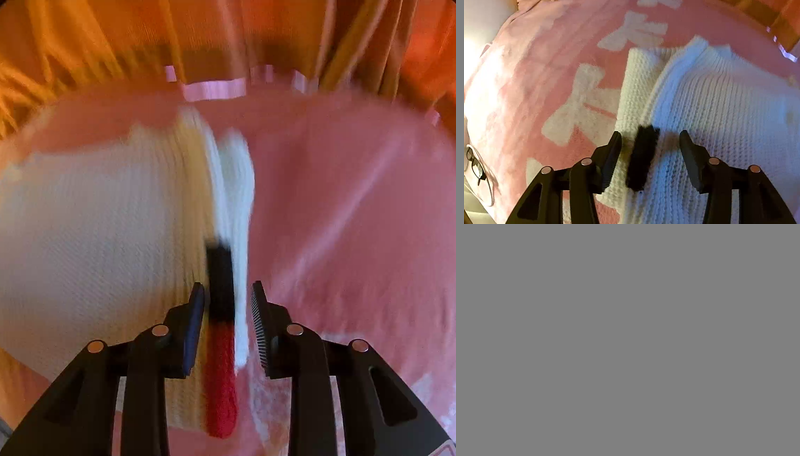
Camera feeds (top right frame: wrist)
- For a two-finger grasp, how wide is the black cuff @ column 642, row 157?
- ~1.7 centimeters
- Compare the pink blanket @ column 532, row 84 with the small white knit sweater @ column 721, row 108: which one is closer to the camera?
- the small white knit sweater
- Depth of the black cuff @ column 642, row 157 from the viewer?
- ~10.5 centimeters
